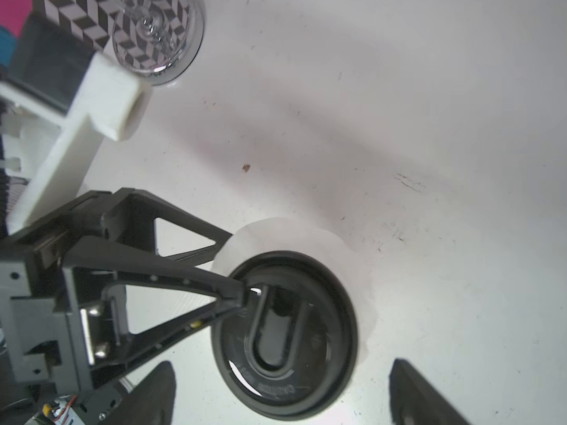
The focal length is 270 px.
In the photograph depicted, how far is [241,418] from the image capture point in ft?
1.037

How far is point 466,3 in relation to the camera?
0.332 meters

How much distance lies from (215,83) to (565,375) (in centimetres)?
49.7

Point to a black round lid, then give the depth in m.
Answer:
(284,333), 0.147 m

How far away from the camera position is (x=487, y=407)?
0.928 feet

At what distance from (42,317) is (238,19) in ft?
1.362

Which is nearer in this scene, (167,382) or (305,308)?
(167,382)

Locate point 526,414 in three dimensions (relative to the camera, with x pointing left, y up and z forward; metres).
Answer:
(-0.236, -0.185, 0.278)

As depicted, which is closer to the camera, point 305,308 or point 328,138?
point 305,308

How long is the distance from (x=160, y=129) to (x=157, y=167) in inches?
2.12

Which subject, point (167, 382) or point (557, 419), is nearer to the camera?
point (167, 382)

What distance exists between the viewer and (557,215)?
29.3cm

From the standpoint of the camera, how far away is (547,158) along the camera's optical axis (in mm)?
300

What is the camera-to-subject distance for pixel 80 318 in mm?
102

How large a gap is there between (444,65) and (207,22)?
0.322 meters

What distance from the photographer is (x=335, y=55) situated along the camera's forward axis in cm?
35.3

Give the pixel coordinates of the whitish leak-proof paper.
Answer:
(280, 231)

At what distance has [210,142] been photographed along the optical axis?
1.203 feet

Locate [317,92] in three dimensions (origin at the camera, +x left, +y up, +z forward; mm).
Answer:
(-42, 143, 351)
